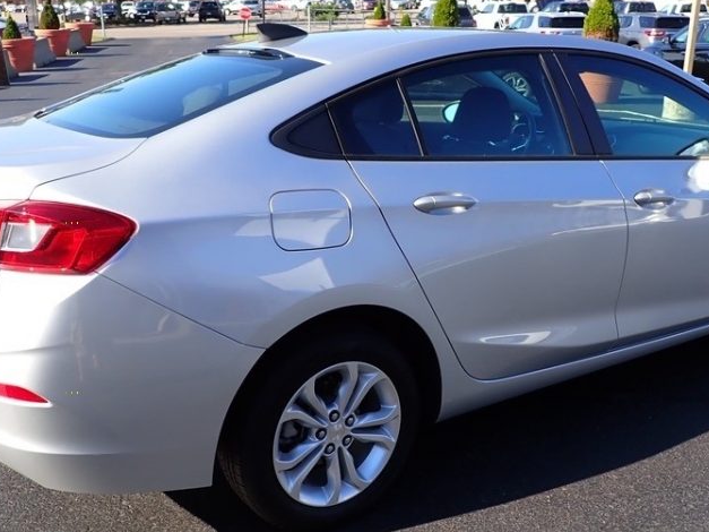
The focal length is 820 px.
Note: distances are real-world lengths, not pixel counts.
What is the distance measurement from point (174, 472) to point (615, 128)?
2.33 metres

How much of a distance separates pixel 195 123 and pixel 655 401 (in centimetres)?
256

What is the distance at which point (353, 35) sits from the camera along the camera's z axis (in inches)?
136

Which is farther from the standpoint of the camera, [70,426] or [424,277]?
[424,277]

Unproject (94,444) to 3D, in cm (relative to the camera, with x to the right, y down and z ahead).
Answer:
(-75, 51, 241)

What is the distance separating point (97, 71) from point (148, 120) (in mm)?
21663

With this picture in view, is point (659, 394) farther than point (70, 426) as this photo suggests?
Yes

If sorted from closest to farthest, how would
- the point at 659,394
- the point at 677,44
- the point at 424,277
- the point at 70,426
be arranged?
the point at 70,426
the point at 424,277
the point at 659,394
the point at 677,44

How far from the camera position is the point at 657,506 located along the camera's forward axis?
3045mm

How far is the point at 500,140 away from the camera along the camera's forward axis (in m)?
3.20

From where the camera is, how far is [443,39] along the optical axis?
3271 millimetres

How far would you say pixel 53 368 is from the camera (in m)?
2.31

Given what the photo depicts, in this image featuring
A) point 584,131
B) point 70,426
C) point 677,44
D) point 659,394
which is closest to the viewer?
point 70,426

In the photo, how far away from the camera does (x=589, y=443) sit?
3.50 m

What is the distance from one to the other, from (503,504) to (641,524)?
492 mm

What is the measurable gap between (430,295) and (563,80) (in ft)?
3.97

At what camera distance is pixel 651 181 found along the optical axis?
3.44 metres

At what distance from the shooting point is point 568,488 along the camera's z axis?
316 cm

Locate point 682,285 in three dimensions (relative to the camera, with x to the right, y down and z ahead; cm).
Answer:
(148, 9, 364)

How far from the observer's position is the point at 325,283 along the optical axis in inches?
101

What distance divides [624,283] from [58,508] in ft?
7.79

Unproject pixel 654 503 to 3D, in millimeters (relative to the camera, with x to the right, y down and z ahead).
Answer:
(1124, 886, 3066)

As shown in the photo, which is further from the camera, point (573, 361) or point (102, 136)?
point (573, 361)
